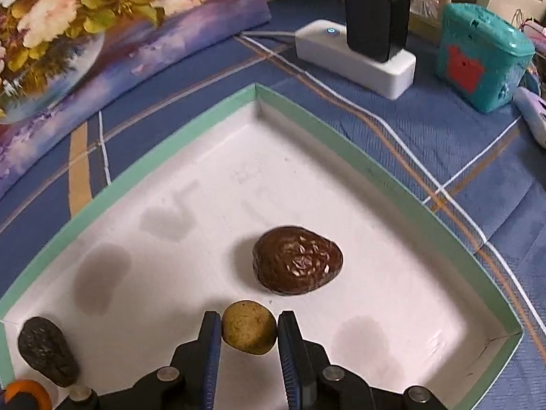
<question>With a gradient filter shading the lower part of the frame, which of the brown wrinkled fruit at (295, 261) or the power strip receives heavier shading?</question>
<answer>The brown wrinkled fruit.</answer>
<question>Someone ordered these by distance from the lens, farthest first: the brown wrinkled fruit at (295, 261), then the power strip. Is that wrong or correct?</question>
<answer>Wrong.</answer>
